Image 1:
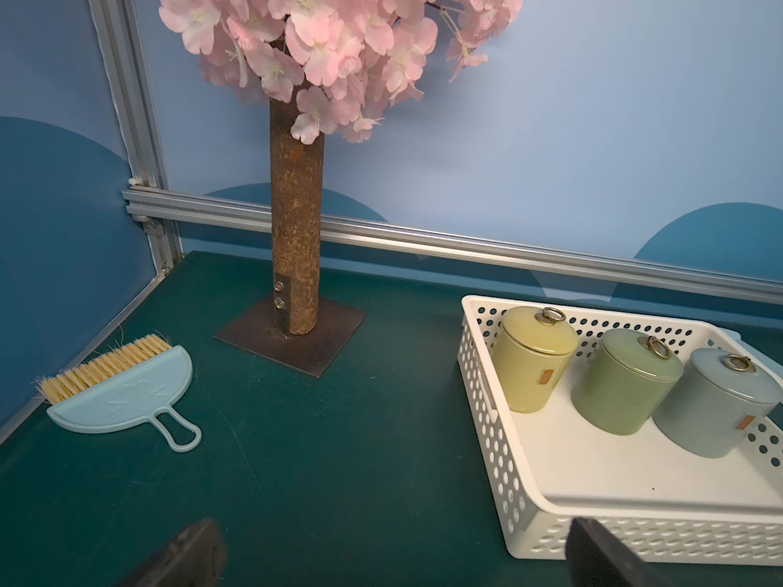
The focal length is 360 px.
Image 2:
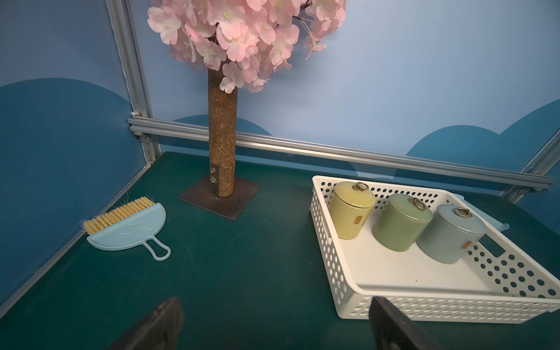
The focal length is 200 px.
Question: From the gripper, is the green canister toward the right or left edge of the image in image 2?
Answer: Right.

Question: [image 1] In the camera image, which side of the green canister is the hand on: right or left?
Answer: Left.

